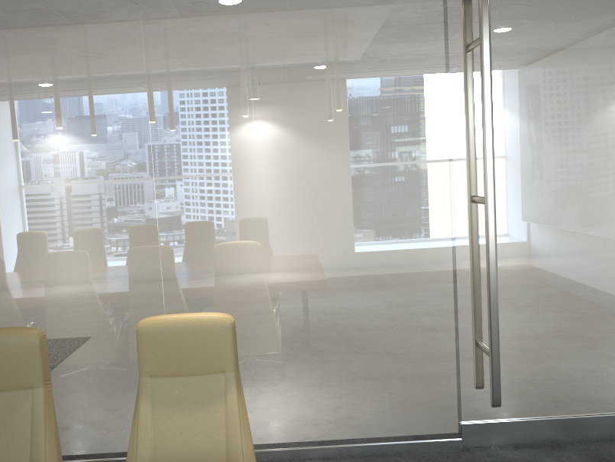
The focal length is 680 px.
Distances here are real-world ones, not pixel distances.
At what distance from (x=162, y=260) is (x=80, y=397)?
1.12m

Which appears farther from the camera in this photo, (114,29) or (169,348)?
(114,29)

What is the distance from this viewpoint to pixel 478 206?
466 cm

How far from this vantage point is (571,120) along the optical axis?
15.2 feet

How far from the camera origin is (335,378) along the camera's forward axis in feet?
15.4

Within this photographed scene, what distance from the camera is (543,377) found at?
15.7 ft

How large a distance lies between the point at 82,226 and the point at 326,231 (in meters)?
1.65

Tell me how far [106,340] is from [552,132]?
333cm

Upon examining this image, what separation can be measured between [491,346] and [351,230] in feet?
3.91

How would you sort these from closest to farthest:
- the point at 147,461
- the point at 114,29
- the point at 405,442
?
1. the point at 147,461
2. the point at 114,29
3. the point at 405,442

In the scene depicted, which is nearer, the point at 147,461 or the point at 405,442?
the point at 147,461

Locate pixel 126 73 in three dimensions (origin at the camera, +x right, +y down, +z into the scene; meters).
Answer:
(-1.20, -1.04, 4.47)

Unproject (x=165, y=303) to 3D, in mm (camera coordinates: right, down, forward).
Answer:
(-971, 493, 4607)

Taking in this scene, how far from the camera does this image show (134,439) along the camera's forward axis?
2.86 metres

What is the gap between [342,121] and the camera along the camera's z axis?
4550mm

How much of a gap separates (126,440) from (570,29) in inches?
161

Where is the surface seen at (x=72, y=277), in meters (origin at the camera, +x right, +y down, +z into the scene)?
(-1.60, 0.32, 4.57)

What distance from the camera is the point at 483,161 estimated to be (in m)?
4.44

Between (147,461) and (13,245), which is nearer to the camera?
(147,461)

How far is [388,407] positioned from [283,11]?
109 inches

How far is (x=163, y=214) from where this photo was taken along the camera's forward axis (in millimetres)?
4556

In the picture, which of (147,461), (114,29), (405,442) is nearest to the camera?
(147,461)

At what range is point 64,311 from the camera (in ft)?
15.1
